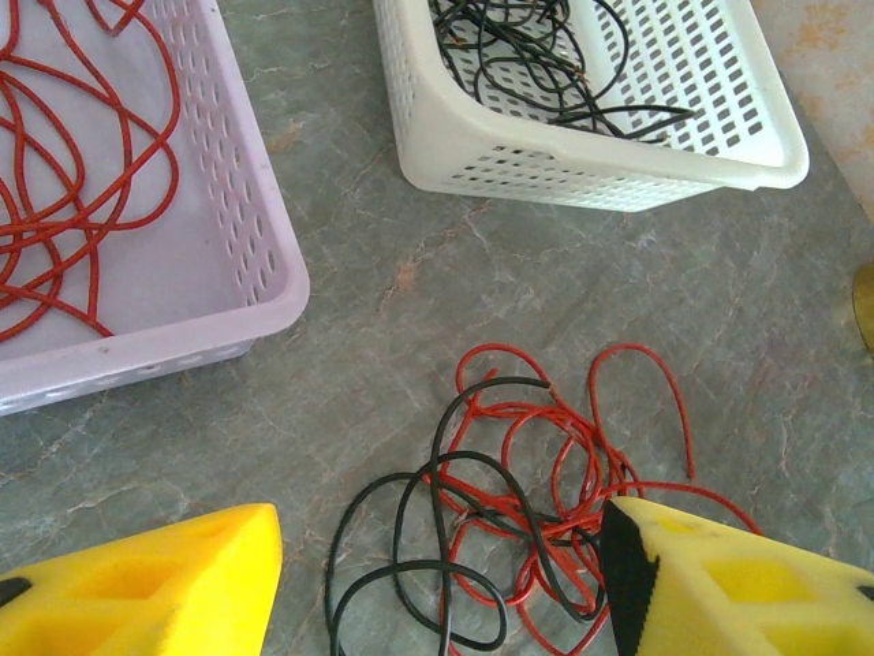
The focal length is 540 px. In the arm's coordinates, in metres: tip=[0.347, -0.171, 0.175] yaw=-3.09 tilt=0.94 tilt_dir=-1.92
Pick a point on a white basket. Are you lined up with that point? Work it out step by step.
White basket: at (702, 60)
Where the gripper would land if lowered vertically: (268, 541)
Error right in the picture ~ 0.246 m
Error up in the picture ~ 0.307 m
Picture right, in the arm's axes = (cos(yaw), sin(yaw)) = (cos(-3.09), sin(-3.09)) = (-0.999, -0.052)
Picture up, in the arm's axes = (-sin(yaw), cos(yaw)) = (0.052, -0.999)
Move = error right * picture right + error up * picture up = 0.246 * (-0.999, -0.052) + 0.307 * (0.052, -0.999) = (-0.230, -0.319) m
Target = tip + move = (0.347, -0.171) + (-0.230, -0.319) = (0.117, -0.490) m
Length of the move = sqrt((-0.230)**2 + (-0.319)**2) = 0.393 m
Lined up (within 0.02 m)? 0.393 >= 0.02, so no
